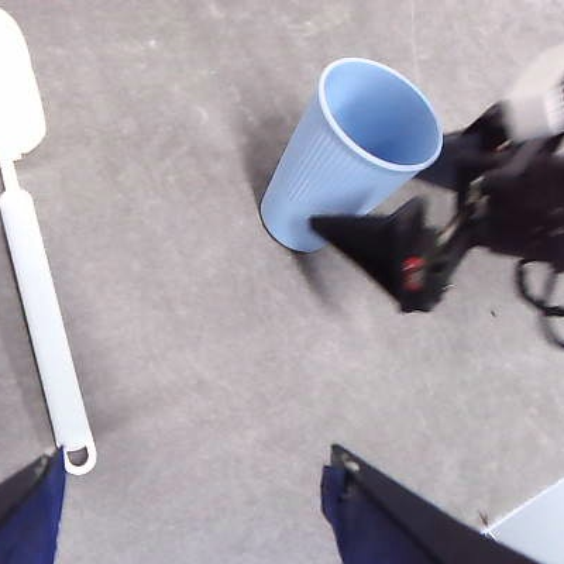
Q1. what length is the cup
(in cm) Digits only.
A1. 12.3

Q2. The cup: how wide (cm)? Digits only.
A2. 7.0

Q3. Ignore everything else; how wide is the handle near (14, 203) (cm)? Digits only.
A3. 1.9

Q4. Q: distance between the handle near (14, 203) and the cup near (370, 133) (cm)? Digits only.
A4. 22.5

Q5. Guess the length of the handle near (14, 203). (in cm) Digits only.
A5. 16.8

